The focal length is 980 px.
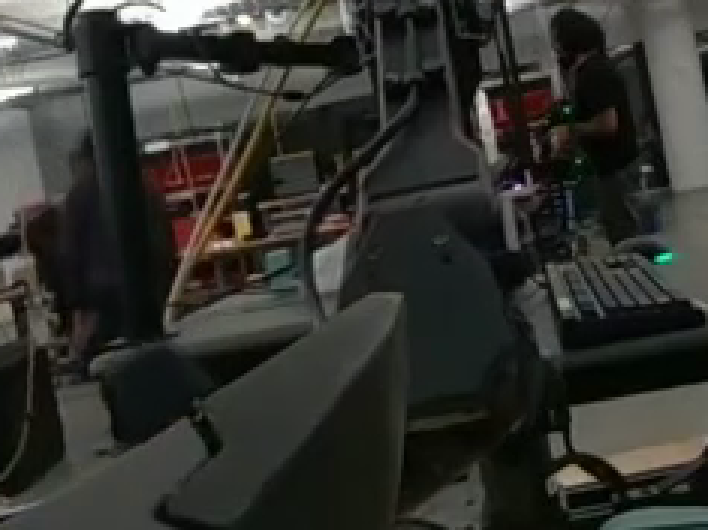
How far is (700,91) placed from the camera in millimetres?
4821

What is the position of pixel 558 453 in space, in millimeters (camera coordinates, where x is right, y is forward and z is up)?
(172, 812, -156)

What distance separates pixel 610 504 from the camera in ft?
2.34

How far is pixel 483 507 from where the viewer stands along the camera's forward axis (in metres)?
0.73

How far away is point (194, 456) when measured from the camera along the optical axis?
7.3cm

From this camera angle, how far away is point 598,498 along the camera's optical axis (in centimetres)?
72.9

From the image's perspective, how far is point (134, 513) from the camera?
6.5 cm

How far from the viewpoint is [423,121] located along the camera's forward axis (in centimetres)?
48.2

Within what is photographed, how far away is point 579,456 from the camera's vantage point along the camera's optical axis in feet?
2.45

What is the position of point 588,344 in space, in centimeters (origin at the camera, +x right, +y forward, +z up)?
(22.9, 93.4, -7.7)

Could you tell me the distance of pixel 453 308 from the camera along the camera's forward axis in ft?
1.12
